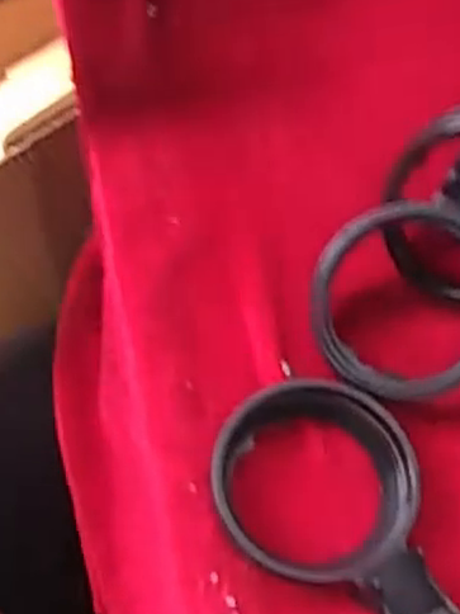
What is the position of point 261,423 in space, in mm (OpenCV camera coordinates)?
(12, 43, 322)

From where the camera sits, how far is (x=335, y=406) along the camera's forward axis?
315 millimetres

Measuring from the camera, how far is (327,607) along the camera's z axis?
0.297m

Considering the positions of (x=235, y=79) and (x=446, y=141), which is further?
(x=235, y=79)

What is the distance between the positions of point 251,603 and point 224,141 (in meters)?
0.190

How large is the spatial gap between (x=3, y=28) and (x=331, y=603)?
0.931 meters

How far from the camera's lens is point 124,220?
1.226ft

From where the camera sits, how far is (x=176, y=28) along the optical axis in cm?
41.4

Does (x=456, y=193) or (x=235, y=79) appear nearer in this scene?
(x=456, y=193)

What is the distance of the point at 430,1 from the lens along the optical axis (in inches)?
16.97

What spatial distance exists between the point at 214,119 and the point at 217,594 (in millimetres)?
199

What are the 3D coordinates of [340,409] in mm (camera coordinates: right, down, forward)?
(39, 37, 315)

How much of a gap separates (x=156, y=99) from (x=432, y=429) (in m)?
0.183

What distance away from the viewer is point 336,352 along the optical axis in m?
0.325

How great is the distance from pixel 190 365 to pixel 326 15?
17.7 cm

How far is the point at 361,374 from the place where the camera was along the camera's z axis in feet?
1.055

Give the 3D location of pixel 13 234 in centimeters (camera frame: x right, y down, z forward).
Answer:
(-15.2, -5.1, 61.6)

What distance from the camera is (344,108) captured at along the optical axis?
38.9 cm

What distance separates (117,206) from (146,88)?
5.8cm

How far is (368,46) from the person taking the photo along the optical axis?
0.407 metres
